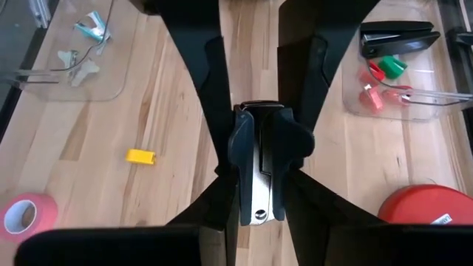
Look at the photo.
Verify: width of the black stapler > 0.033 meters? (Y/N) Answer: Y.
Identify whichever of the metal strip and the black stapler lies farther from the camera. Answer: The black stapler.
